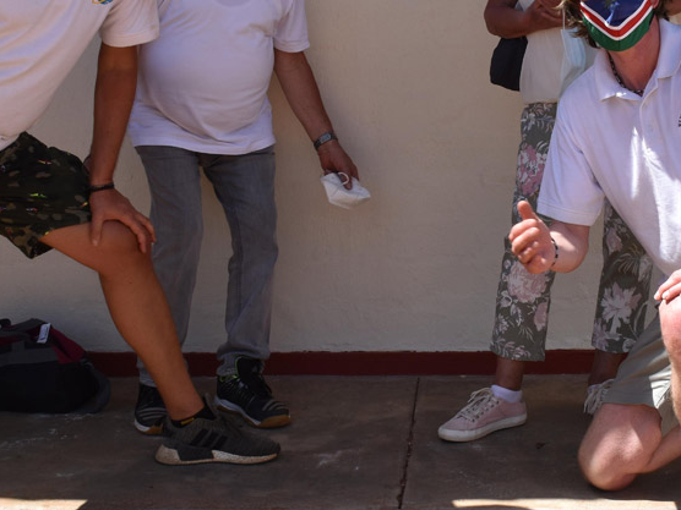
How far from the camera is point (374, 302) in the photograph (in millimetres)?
4440

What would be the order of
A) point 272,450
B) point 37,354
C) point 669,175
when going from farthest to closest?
1. point 37,354
2. point 272,450
3. point 669,175

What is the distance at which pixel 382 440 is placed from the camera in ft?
12.0

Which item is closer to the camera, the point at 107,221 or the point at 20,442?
the point at 107,221

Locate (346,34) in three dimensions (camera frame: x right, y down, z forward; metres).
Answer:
(0.02, -0.86, 4.32)

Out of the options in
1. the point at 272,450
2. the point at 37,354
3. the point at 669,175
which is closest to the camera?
the point at 669,175

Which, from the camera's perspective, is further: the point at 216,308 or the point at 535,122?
the point at 216,308

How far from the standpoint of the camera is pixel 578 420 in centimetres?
377

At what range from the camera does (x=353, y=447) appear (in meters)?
3.61

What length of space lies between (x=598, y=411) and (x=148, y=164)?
5.73 ft

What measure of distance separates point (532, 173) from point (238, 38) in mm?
1116

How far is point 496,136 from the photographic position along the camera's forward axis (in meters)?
4.30

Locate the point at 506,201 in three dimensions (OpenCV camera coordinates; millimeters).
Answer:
(650, -210, 4330)

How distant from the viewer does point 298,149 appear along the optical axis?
441cm

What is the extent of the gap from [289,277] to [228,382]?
64 centimetres

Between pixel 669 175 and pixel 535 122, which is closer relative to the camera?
pixel 669 175

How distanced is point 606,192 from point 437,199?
1.31 metres

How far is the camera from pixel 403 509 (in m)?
3.09

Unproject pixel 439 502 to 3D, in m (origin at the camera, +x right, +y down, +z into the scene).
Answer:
(0.27, 0.68, 3.12)

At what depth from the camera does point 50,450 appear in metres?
3.71

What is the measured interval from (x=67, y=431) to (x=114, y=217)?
105 centimetres

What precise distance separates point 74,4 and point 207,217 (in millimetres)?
1524

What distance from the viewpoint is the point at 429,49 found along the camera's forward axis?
428 centimetres
